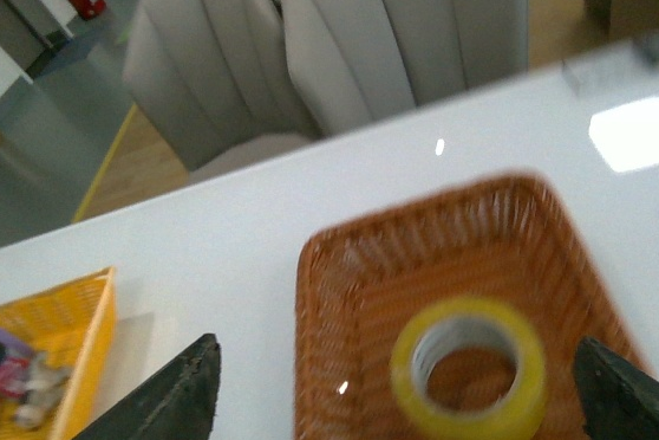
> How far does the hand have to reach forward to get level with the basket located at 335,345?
Looks like 24.7 cm.
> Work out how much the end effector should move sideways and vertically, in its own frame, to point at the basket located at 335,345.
The gripper should go 3.0 cm left and 22.4 cm down.
